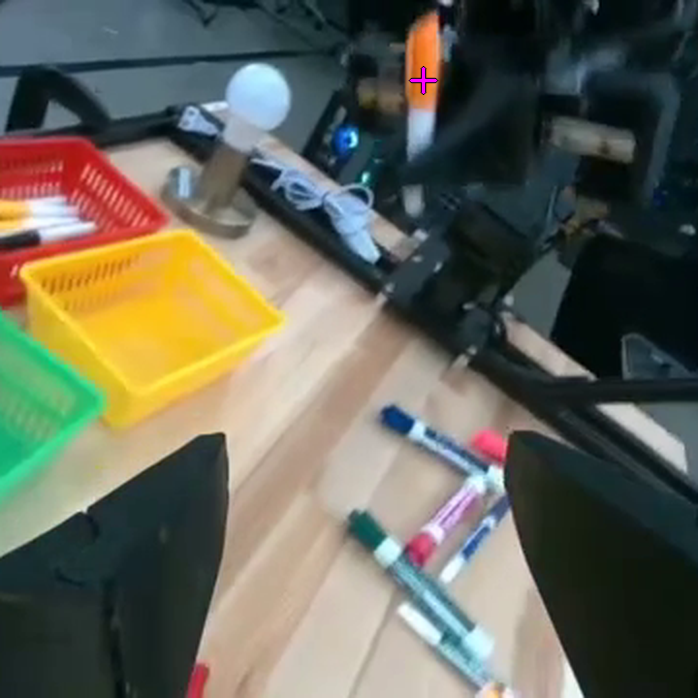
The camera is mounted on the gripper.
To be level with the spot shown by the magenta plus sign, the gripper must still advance 24.1 centimetres.
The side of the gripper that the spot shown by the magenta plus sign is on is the right.
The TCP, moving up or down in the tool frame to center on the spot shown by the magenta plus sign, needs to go 7.7 centimetres up.
